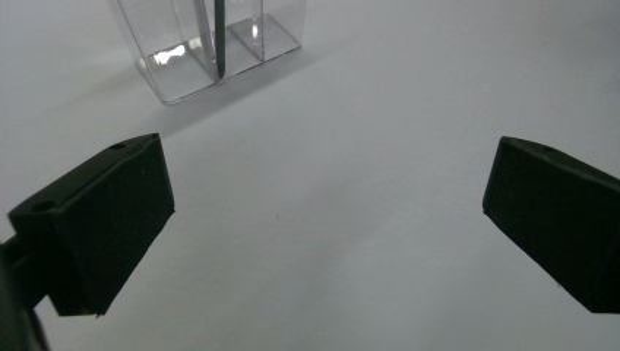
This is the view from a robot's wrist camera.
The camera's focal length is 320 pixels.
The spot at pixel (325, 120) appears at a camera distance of 23.7 centimetres.
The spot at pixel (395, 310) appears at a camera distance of 17.2 centimetres.
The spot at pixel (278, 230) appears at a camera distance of 18.9 centimetres.
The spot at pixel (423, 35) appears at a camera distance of 30.3 centimetres.
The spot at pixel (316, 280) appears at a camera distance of 17.6 centimetres.
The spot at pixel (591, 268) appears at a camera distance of 6.3 centimetres.
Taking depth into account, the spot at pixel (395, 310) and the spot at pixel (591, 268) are 12.2 centimetres apart.
